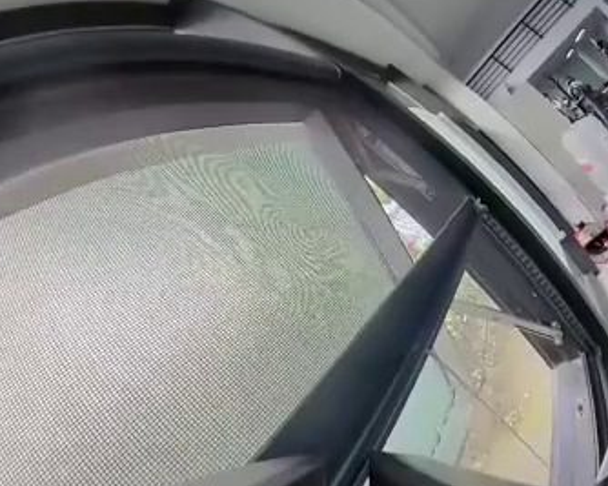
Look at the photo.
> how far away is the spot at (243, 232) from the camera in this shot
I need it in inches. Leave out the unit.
15.5
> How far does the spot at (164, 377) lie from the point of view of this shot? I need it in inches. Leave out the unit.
9.8
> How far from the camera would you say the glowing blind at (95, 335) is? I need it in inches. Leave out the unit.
9.1
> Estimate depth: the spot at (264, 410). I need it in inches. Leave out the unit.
11.3
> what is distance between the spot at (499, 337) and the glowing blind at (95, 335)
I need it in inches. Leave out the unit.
27.9
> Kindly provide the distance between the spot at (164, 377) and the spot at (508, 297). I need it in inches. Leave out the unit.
24.0
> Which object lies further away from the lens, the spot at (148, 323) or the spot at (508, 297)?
spot at (508, 297)
